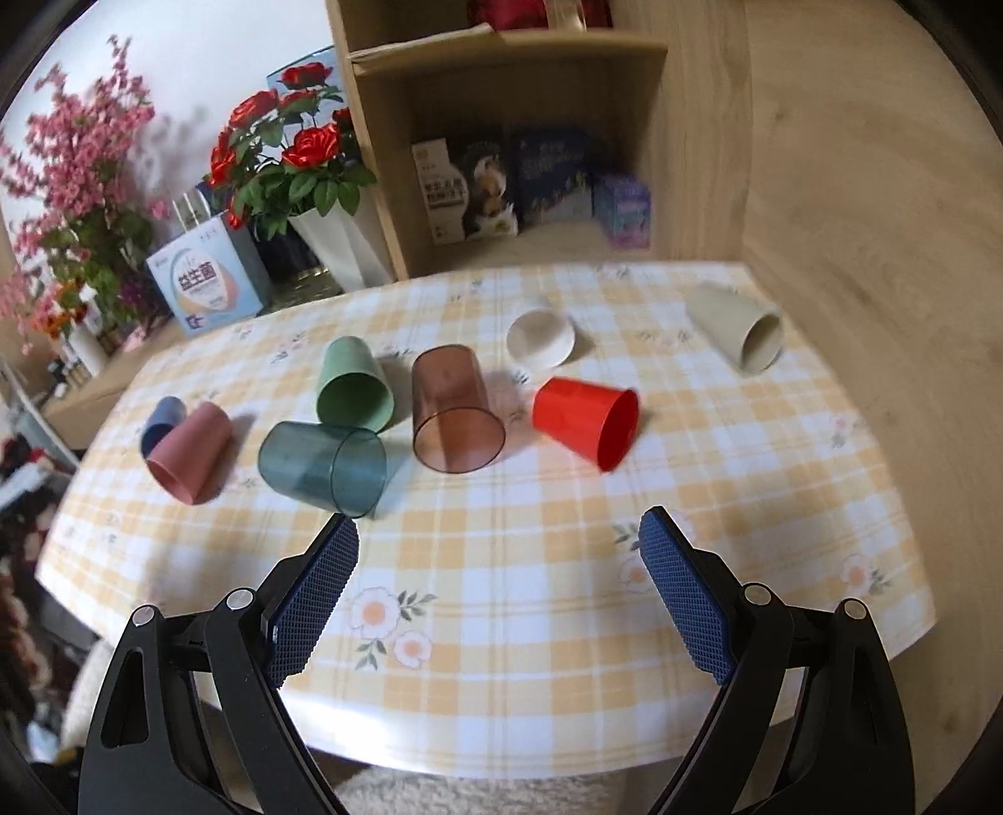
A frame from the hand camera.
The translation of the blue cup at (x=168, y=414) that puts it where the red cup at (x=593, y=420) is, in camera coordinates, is 18.0 inches to the right, 0.2 inches down and 3.4 inches back.
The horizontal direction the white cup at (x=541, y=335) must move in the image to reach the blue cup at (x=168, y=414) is left.
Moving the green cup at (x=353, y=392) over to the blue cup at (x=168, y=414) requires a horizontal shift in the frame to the left.
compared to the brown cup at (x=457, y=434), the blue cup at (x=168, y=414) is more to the left in this shot.
